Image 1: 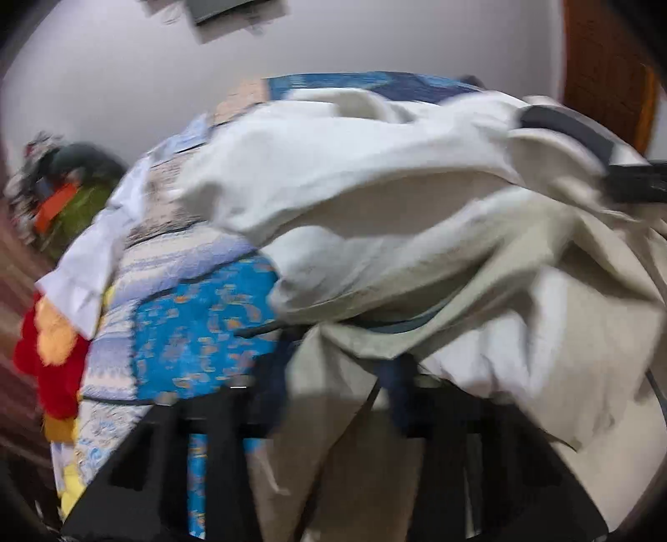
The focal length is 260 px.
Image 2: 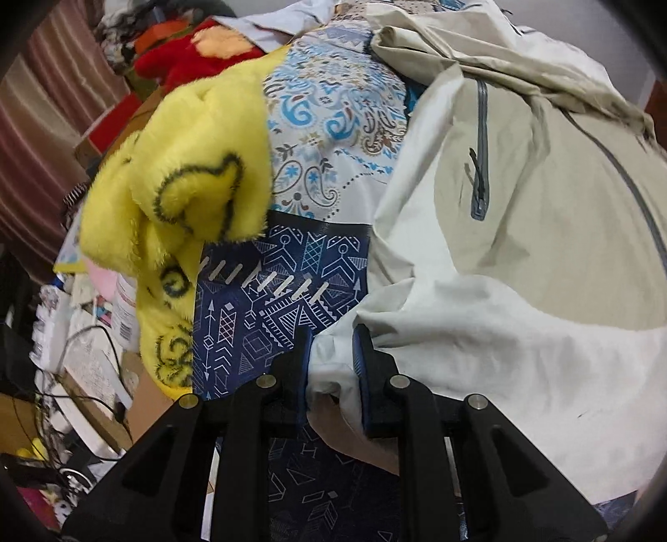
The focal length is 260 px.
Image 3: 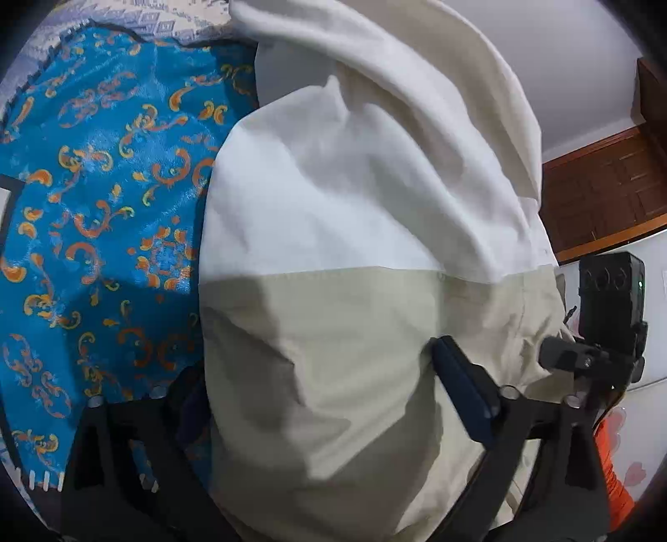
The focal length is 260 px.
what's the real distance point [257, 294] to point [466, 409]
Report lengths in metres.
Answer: about 0.085 meters
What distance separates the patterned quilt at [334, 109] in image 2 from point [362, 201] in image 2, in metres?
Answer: about 0.068 meters
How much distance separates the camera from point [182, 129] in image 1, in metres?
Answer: about 1.026 meters
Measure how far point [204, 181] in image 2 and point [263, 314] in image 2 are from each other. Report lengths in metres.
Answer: about 0.079 meters
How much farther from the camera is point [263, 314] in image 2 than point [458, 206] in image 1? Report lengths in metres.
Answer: 0.050 meters
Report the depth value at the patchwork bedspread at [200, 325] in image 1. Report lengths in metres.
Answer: about 0.207 meters
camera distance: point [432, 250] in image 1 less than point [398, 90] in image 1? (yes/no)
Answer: yes
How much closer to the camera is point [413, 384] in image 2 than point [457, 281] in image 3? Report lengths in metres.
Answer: 0.052 meters
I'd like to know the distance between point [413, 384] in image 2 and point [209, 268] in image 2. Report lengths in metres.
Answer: about 0.128 meters
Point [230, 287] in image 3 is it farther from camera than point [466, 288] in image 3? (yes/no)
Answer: no
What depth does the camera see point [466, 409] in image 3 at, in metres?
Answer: about 0.074 meters
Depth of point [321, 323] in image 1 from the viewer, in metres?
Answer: about 0.105 meters
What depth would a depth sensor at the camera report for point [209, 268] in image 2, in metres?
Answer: about 0.142 meters
